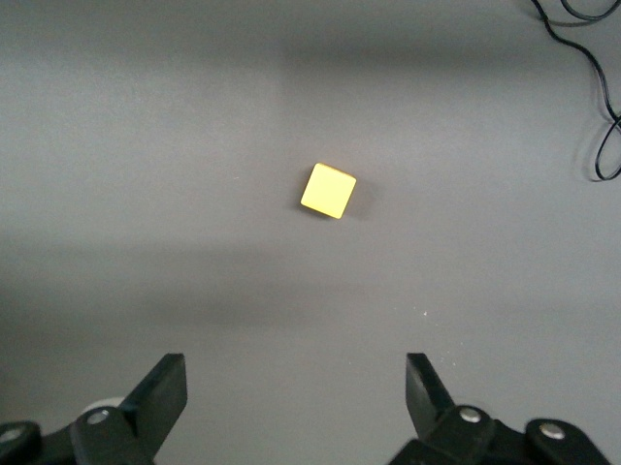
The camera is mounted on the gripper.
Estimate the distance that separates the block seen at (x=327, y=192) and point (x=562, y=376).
~0.425m
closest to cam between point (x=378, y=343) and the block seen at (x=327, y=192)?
the block seen at (x=327, y=192)
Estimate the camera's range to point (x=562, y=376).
~0.522m
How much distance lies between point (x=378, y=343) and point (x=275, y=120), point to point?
~0.330m
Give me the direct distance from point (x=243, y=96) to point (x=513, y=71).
~0.329m
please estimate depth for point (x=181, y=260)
~0.508m
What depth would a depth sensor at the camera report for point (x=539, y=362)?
~0.519m
